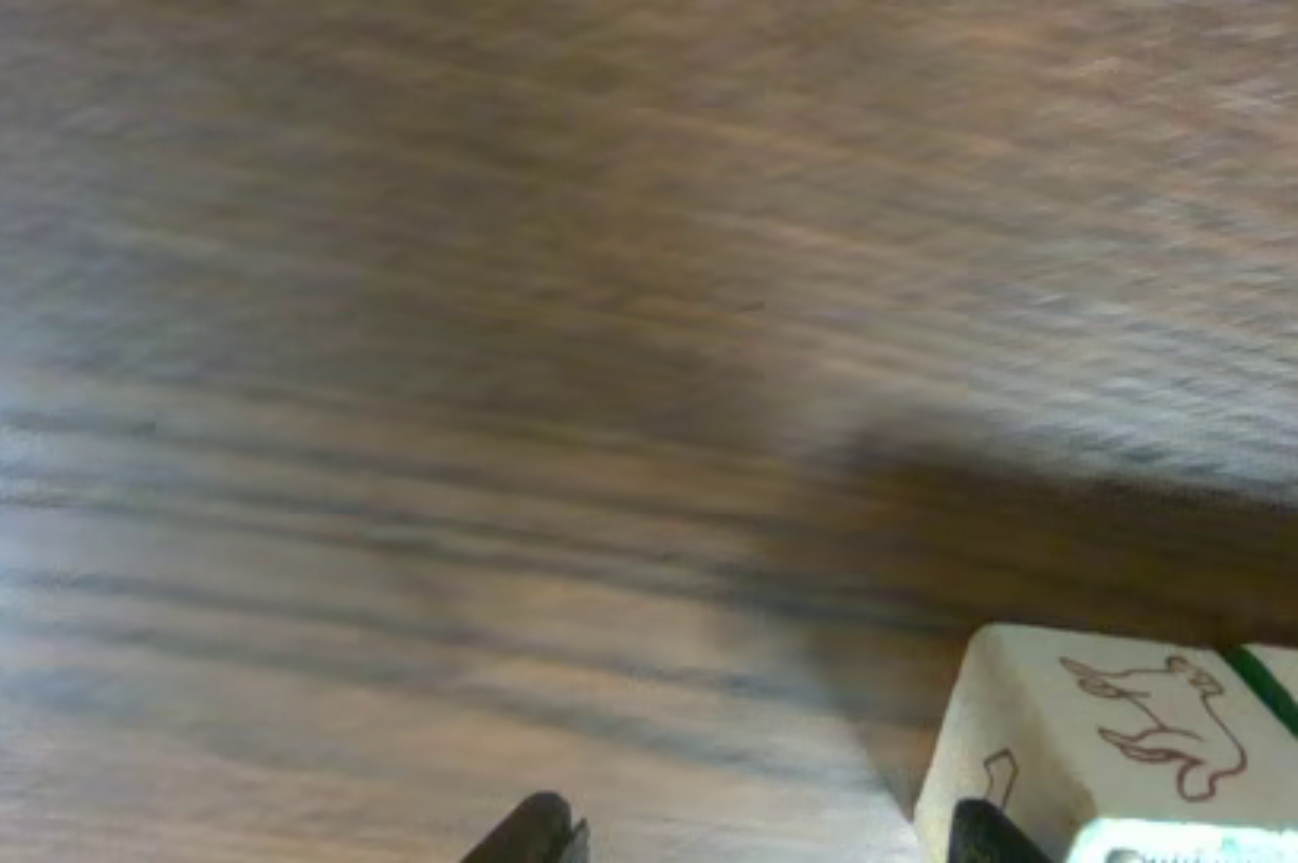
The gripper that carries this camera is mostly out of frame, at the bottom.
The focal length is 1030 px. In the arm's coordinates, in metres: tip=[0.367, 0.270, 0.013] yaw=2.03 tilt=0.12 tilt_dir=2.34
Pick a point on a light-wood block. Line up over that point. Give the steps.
Light-wood block: at (1115, 734)
Going straight down, the gripper lands at: (734, 725)
Error right in the picture: about 0.034 m
Error up in the picture: about 0.010 m
Picture right, in the arm's axes = (cos(yaw), sin(yaw)) = (cos(2.03), sin(2.03)) = (-0.443, 0.896)
Picture up, in the arm's axes = (-sin(yaw), cos(yaw)) = (-0.896, -0.443)
Move = error right * picture right + error up * picture up = 0.034 * (-0.443, 0.896) + 0.010 * (-0.896, -0.443) = (-0.024, 0.026) m
Target = tip + move = (0.367, 0.270) + (-0.024, 0.026) = (0.343, 0.296) m
Length of the move = sqrt((-0.024)^2 + 0.026^2) = 0.035 m
Already lined up (within 0.02 m)? 0.035 >= 0.02, so no
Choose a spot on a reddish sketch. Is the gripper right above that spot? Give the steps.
Reddish sketch: at (1198, 747)
Going straight down, the gripper lands at: (734, 725)
Error right in the picture: about 0.042 m
Error up in the picture: about 0.008 m (measured parallel to the ground, though from here the point appears below the landing spot)
Picture right, in the arm's axes = (cos(yaw), sin(yaw)) = (cos(2.03), sin(2.03)) = (-0.443, 0.896)
Picture up, in the arm's axes = (-sin(yaw), cos(yaw)) = (-0.896, -0.443)
Move = error right * picture right + error up * picture up = 0.042 * (-0.443, 0.896) + 0.008 * (-0.896, -0.443) = (-0.026, 0.034) m
Target = tip + move = (0.367, 0.270) + (-0.026, 0.034) = (0.341, 0.304) m
Length of the move = sqrt((-0.026)^2 + 0.034^2) = 0.043 m
Lined up (within 0.02 m)? 0.043 >= 0.02, so no
